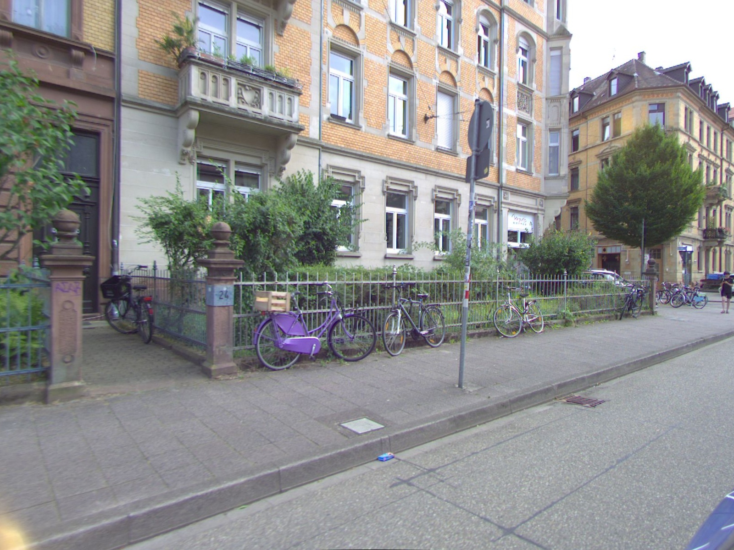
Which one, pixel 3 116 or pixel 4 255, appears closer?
pixel 3 116

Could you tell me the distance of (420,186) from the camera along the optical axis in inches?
654

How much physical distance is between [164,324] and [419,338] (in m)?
4.31

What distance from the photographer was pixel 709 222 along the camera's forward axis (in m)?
39.7

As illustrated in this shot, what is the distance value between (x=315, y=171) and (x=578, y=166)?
36.4 meters

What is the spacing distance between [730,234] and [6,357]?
50.8 m

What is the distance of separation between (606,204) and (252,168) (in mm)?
19249

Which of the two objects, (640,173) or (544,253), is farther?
(640,173)

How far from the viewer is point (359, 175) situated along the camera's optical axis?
14785mm

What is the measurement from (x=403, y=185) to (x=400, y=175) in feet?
1.27

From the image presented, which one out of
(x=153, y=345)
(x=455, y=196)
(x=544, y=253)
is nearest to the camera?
(x=153, y=345)

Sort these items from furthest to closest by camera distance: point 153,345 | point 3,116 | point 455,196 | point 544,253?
point 455,196
point 544,253
point 153,345
point 3,116

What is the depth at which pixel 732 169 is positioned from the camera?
145 ft

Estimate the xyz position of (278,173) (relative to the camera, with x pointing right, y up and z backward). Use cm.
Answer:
(-247, 274, -1273)

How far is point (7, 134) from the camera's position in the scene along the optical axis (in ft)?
16.0

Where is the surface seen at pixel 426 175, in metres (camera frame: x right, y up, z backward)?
(2.21, 3.53, -16.75)

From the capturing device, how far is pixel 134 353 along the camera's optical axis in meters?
6.73

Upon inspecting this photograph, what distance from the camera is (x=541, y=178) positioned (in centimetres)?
2159

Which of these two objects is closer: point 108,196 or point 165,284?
point 165,284

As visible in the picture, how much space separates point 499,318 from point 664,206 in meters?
17.1

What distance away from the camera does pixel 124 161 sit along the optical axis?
10371 millimetres

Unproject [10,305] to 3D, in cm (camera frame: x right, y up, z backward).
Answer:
(-448, -37, -582)

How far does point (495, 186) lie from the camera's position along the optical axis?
63.9 feet
